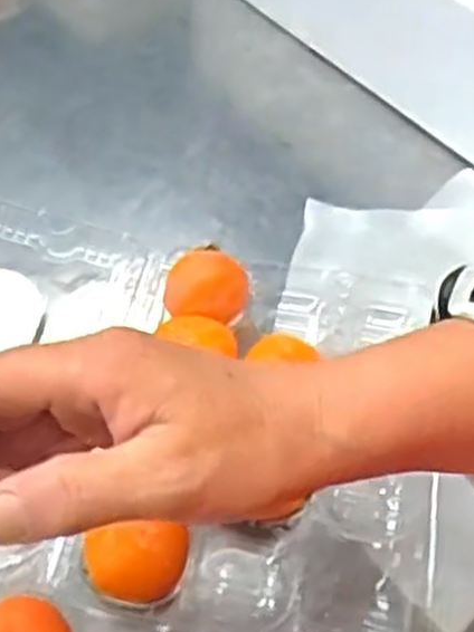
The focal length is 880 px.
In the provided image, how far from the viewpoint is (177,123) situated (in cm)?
69.8

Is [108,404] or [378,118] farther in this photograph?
[378,118]

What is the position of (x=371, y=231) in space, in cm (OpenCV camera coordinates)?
(10.0, -6.3, 65.1)

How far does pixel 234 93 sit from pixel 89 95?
0.121 metres

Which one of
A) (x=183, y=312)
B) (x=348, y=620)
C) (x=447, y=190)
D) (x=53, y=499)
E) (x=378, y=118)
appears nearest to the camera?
(x=53, y=499)

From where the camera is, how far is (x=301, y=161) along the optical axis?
696mm

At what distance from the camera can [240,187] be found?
66.8 centimetres

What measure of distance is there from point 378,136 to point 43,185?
27.7 cm

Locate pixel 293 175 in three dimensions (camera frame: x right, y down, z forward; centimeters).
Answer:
(4.4, -11.0, 68.4)

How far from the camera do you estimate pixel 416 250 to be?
636 millimetres

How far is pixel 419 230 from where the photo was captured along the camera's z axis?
2.111ft

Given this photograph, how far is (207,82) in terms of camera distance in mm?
738

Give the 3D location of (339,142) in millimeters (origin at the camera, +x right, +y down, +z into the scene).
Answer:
(84, -143, 719)

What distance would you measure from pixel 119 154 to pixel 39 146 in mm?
62

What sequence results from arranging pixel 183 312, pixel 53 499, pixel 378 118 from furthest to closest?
1. pixel 378 118
2. pixel 183 312
3. pixel 53 499

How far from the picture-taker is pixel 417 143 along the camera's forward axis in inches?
28.21

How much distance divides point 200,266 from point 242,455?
28.4 cm

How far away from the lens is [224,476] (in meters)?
0.288

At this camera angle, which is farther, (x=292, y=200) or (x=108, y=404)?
(x=292, y=200)

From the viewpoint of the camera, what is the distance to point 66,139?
670 millimetres

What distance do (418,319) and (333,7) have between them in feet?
0.965

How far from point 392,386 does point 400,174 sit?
0.412m
